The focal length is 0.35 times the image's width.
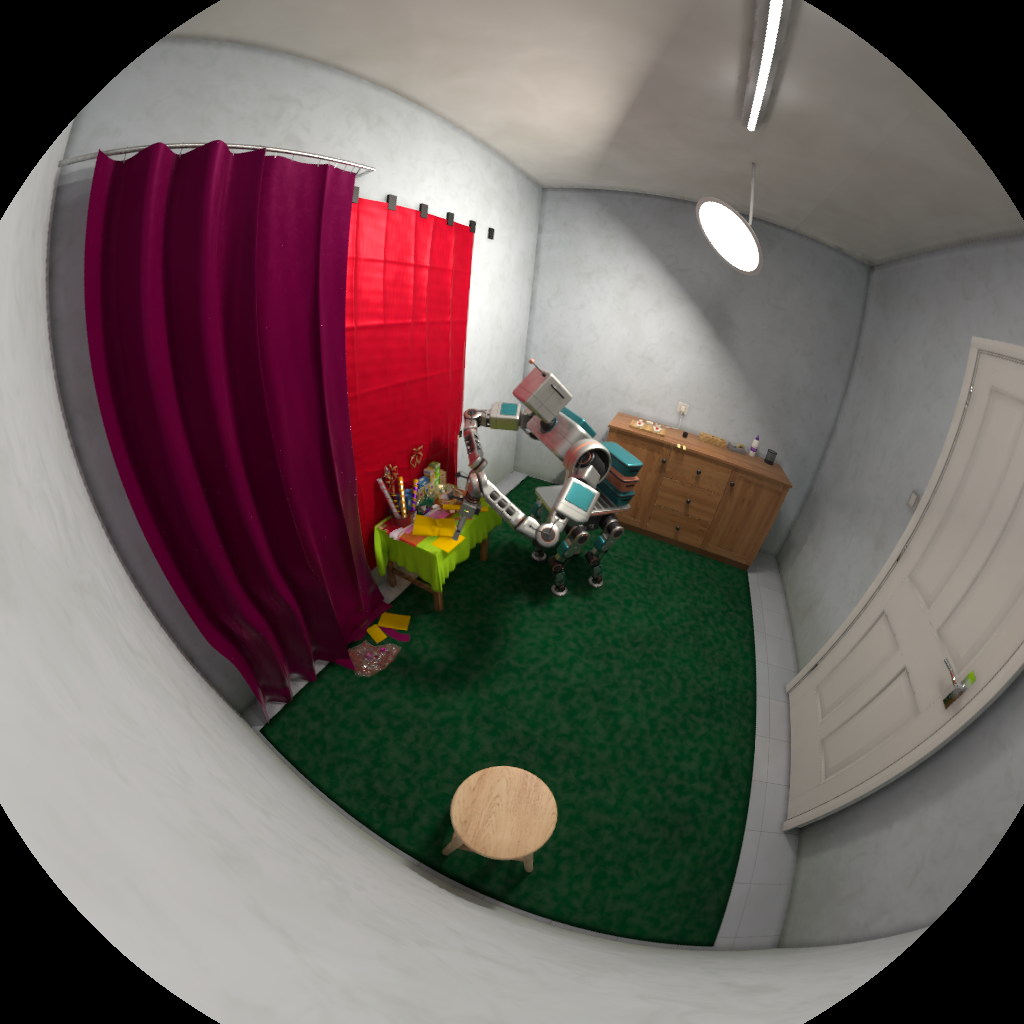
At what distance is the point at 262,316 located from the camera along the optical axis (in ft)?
2.583

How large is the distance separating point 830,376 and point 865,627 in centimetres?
183.7

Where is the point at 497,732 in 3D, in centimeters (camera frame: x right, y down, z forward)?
(-6.2, 94.6, 132.2)

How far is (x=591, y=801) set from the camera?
106.3 cm

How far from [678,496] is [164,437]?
2.741 metres

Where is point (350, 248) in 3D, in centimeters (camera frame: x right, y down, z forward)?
(-62.6, -102.2, 101.1)

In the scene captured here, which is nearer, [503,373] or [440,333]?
[440,333]

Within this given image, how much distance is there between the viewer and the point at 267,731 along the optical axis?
110.5 cm

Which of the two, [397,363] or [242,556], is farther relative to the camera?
[397,363]

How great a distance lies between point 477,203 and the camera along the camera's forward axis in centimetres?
150.3

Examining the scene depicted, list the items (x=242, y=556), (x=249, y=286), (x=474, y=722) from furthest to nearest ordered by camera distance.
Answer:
(x=474, y=722), (x=242, y=556), (x=249, y=286)

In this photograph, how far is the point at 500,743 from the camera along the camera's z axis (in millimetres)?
1279

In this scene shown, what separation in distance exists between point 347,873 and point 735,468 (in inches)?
103.64

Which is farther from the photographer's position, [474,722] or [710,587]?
[710,587]

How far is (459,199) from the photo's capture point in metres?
1.374

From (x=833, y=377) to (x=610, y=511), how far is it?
81.96 inches

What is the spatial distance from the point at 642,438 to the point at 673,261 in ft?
4.487

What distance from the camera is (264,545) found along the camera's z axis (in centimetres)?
106.5

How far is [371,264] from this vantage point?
45.02 inches

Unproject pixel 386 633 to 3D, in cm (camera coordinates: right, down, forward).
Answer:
(-65.5, 63.4, 170.2)

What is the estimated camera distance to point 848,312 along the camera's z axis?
1.421 meters

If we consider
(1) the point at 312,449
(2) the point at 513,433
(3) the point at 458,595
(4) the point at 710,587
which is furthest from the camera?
(2) the point at 513,433

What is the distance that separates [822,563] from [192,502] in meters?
3.149
